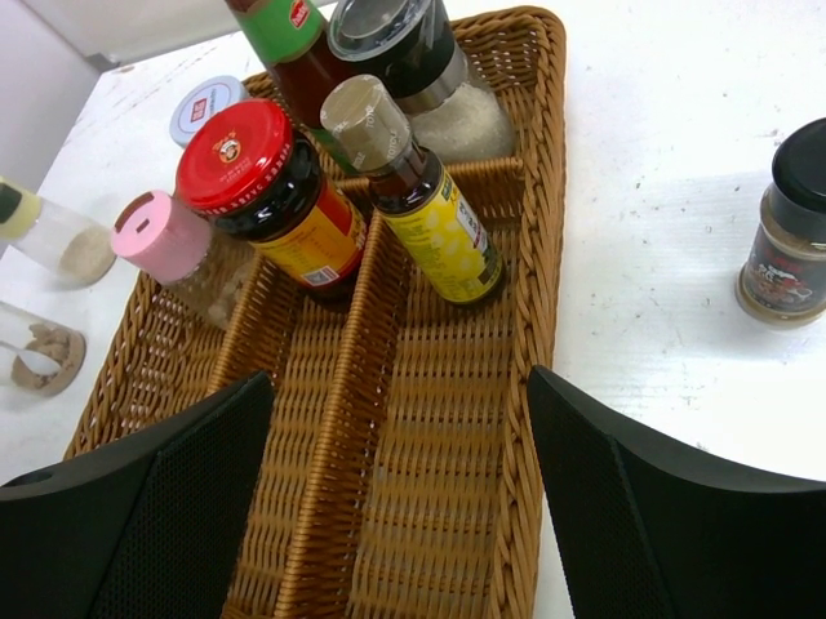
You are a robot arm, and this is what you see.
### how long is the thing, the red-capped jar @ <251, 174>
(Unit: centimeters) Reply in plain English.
Physically, the red-capped jar @ <251, 174> is about 10.7 centimeters in length.

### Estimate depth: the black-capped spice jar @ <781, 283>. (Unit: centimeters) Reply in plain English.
From the viewpoint of this photo, the black-capped spice jar @ <781, 283> is 21.9 centimeters away.

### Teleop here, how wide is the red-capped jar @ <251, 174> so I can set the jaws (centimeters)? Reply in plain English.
The red-capped jar @ <251, 174> measures 5.6 centimeters across.

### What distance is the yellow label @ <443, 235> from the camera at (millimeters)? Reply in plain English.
The estimated depth of the yellow label @ <443, 235> from the camera is 244 millimeters.

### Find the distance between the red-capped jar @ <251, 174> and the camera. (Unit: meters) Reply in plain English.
The distance from the camera to the red-capped jar @ <251, 174> is 0.231 meters.

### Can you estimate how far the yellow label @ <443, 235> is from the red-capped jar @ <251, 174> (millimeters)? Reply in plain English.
The distance from the red-capped jar @ <251, 174> to the yellow label @ <443, 235> is 93 millimeters.

